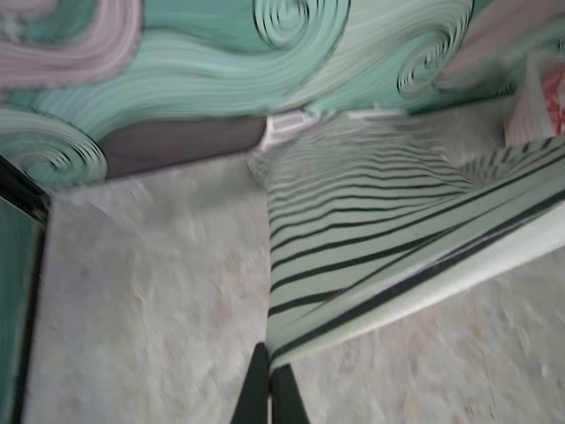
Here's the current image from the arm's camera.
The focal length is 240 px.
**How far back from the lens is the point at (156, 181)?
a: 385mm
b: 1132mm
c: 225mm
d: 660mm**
a

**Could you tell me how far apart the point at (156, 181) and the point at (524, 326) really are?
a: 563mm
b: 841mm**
a

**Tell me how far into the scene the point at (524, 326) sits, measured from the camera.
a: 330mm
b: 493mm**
a

